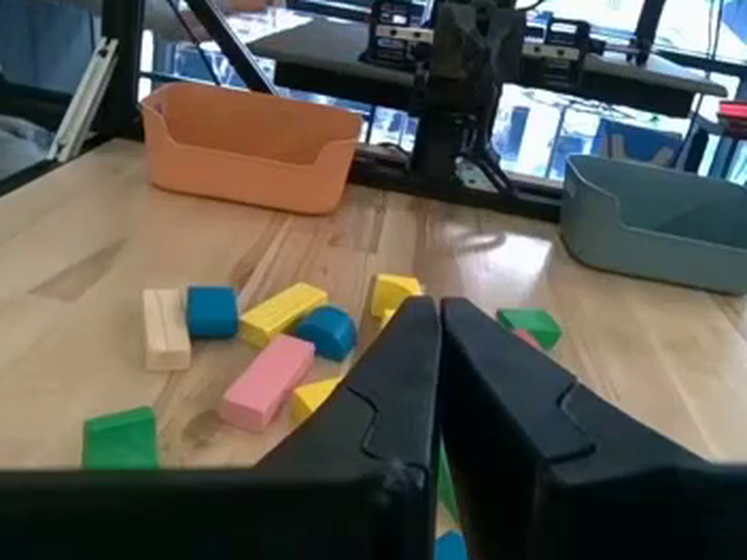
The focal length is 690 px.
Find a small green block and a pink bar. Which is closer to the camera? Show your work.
Small green block: at (122, 431), depth ≈ 30.3 cm
Pink bar: at (259, 393), depth ≈ 36.4 cm
Comparison: 30.3 < 36.4
Closer: small green block
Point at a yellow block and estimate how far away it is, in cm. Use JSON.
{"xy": [283, 310], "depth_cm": 44.8}
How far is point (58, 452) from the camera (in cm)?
31.8
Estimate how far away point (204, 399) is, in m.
0.374
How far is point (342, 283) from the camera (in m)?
0.533
